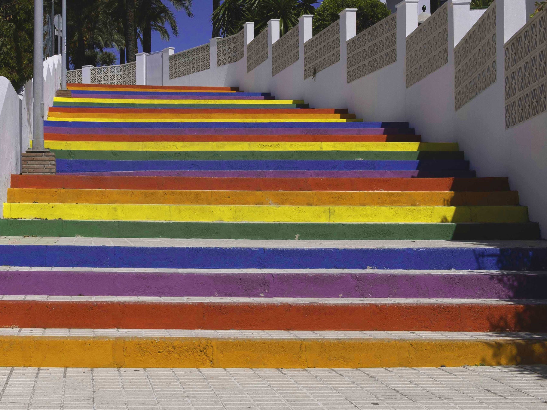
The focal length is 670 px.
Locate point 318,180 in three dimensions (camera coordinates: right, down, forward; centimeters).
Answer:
(56, -30, 833)

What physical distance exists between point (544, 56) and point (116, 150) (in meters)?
5.73

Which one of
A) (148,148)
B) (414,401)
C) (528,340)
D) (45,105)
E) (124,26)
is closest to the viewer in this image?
(414,401)

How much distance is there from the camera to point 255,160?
9.08 m

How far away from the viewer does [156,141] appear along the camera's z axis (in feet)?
33.4

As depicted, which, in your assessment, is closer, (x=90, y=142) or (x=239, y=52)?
(x=90, y=142)

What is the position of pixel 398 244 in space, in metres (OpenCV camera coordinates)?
(1.27, 0.40, 6.76)

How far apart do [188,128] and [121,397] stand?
295 inches

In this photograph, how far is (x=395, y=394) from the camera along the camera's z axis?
4.18 m

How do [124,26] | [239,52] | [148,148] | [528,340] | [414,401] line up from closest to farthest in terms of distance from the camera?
[414,401], [528,340], [148,148], [239,52], [124,26]

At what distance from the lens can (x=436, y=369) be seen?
480cm

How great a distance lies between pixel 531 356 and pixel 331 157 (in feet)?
16.9

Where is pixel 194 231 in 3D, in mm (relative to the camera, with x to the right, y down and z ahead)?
(-832, 280, 6971)

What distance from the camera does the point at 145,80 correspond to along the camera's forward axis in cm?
2568

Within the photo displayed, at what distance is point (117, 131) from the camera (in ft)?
35.9

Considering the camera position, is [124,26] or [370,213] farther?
[124,26]

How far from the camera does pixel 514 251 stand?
628 centimetres

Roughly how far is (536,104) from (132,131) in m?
6.32

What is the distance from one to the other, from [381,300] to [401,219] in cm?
212

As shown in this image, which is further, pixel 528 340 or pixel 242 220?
pixel 242 220

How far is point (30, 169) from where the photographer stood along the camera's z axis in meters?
8.35

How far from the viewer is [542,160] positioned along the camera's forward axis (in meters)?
7.37

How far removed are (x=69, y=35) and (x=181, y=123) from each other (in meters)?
28.8
